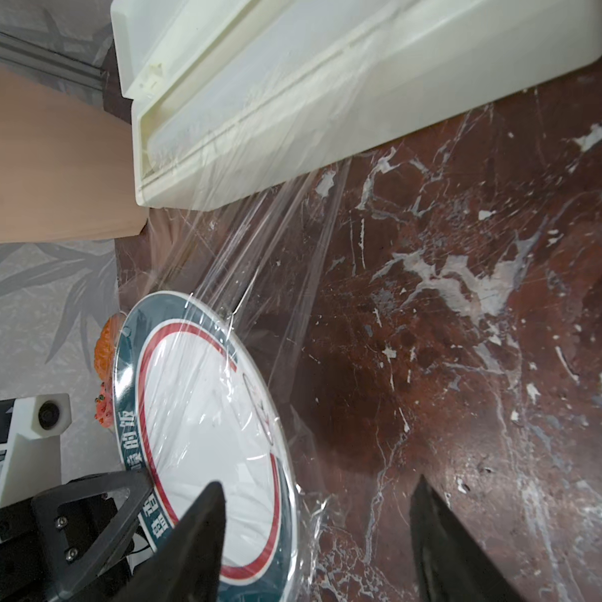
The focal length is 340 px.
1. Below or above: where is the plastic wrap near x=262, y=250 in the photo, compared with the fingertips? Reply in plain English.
The plastic wrap near x=262, y=250 appears above the fingertips in the photo.
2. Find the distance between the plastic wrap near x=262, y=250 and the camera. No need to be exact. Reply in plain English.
Along the camera's viewing axis, the plastic wrap near x=262, y=250 is 12 inches out.
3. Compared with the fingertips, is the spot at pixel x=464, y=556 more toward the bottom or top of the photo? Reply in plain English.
The spot at pixel x=464, y=556 is nearer the bottom of the photo than the fingertips.
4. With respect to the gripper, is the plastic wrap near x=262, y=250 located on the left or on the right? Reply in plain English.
For alignment with the plastic wrap near x=262, y=250, the direction of travel is left.
